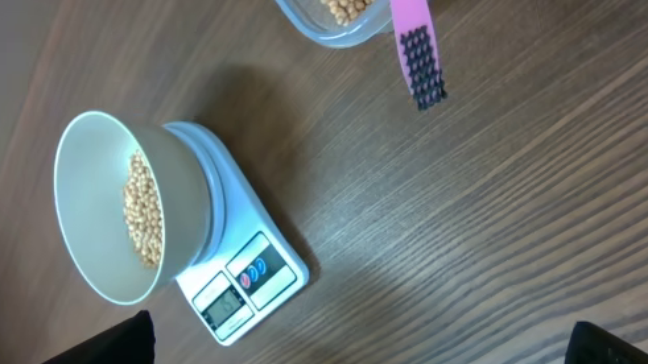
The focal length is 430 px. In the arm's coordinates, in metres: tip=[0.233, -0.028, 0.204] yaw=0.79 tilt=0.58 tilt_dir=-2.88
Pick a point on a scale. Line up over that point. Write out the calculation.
Scale: pixel (247, 274)
Going straight down, the gripper lands at: (526, 195)
Error right in the picture ≈ -0.240 m
Error up in the picture ≈ -0.097 m
Picture right, in the arm's axes = (cos(yaw), sin(yaw)) = (cos(0.79), sin(0.79)) = (0.704, 0.710)
Picture up, in the arm's axes = (-sin(yaw), cos(yaw)) = (-0.710, 0.704)
Move = error right × picture right + error up × picture up = -0.240 × (0.704, 0.710) + (-0.097) × (-0.710, 0.704) = (-0.100, -0.239) m
Target = tip + move = (0.233, -0.028) + (-0.100, -0.239) = (0.133, -0.267) m
Length of the move = √((-0.100)² + (-0.239)²) = 0.259 m
Lined up already (within 0.02 m)? 0.259 ≥ 0.02, so no
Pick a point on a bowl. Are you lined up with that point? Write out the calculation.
Bowl: pixel (99, 144)
Going straight down, the gripper lands at: (526, 195)
Error right in the picture ≈ -0.368 m
Error up in the picture ≈ 0.024 m
Picture right, in the arm's axes = (cos(yaw), sin(yaw)) = (cos(0.79), sin(0.79)) = (0.704, 0.710)
Picture up, in the arm's axes = (-sin(yaw), cos(yaw)) = (-0.710, 0.704)
Move = error right × picture right + error up × picture up = -0.368 × (0.704, 0.710) + 0.024 × (-0.710, 0.704) = (-0.276, -0.244) m
Target = tip + move = (0.233, -0.028) + (-0.276, -0.244) = (-0.043, -0.272) m
Length of the move = √((-0.276)² + (-0.244)²) = 0.368 m
Lined up (within 0.02 m)? 0.368 ≥ 0.02, so no
